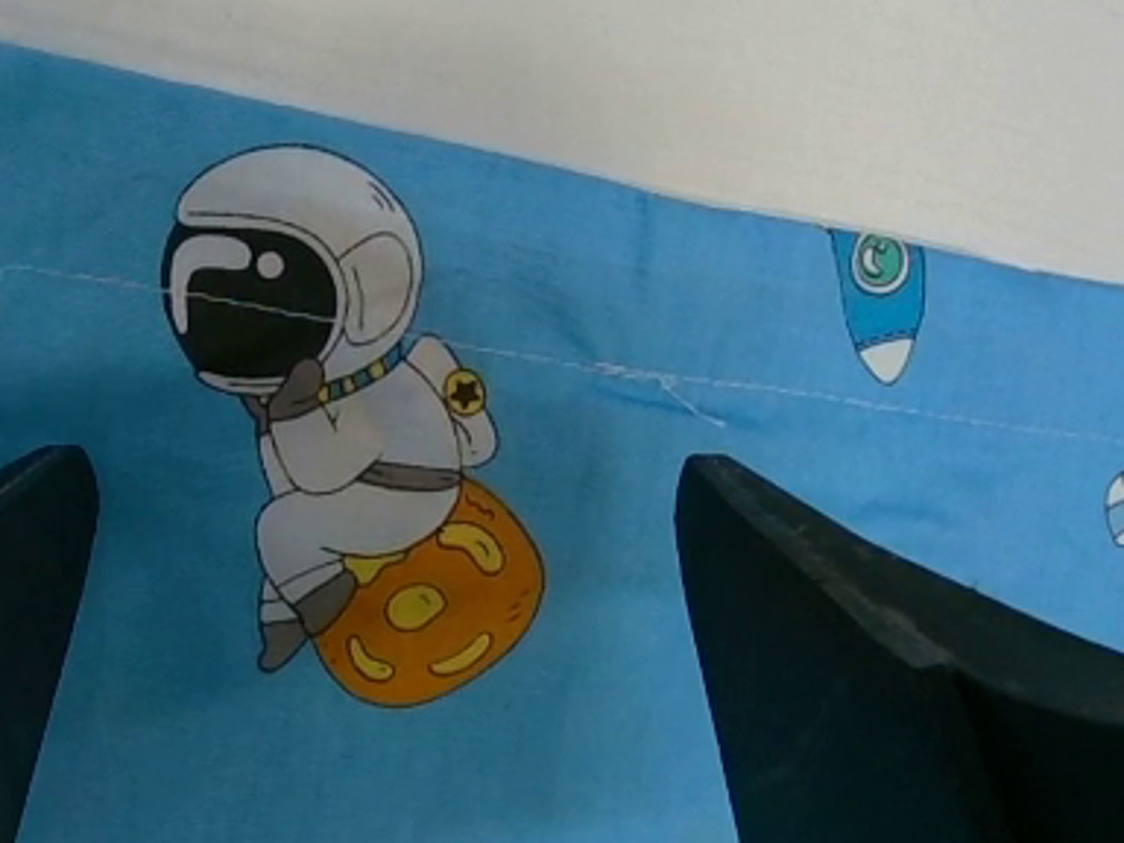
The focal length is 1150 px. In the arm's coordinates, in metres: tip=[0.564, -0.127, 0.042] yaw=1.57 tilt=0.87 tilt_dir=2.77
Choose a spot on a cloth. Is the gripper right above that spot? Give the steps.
Cloth: pixel (381, 774)
Spot straight below the gripper: (349, 457)
Gap right in the picture ~ 0.005 m
Gap up in the picture ~ -0.048 m
Picture right, in the arm's axes = (cos(yaw), sin(yaw)) = (cos(1.57), sin(1.57)) = (0.001, 1.000)
Picture up, in the arm's axes = (-sin(yaw), cos(yaw)) = (-1.000, 0.001)
Move = gap right * picture right + gap up * picture up = 0.005 * (0.001, 1.000) + (-0.048) * (-1.000, 0.001) = (0.048, 0.005) m
Goal = tip + move = (0.564, -0.127) + (0.048, 0.005) = (0.612, -0.122) m
Length of the move = sqrt(0.048**2 + 0.005**2) = 0.048 m
Lined up (within 0.02 m)? 0.048 >= 0.02, so no
